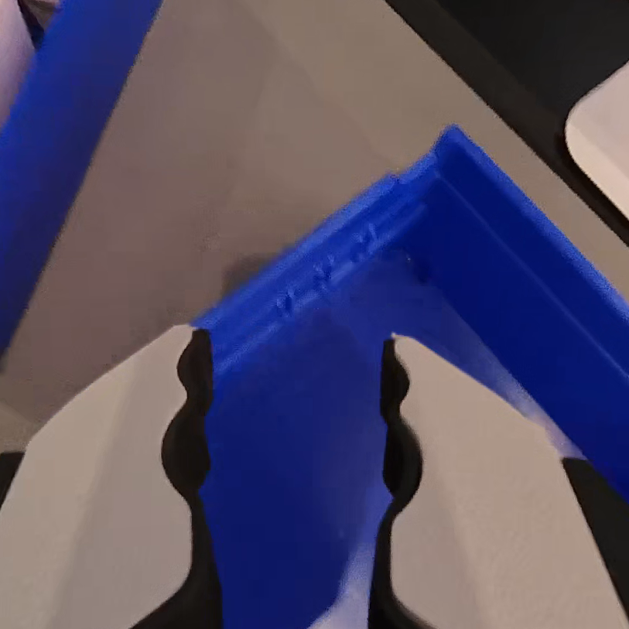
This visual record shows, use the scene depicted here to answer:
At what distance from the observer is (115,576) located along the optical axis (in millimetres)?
69

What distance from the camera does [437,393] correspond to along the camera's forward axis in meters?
0.106

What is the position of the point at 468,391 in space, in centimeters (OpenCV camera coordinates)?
(2.6, 1.4, 10.7)

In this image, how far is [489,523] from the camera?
7.9 centimetres

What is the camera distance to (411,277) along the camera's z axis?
1.175 feet

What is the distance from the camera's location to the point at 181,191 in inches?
14.49

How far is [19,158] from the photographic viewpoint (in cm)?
27.6

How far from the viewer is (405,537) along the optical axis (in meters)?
0.076

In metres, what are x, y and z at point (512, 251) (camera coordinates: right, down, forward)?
(0.087, -0.025, 0.283)

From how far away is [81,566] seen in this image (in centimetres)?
7.0

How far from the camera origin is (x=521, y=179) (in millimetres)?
382
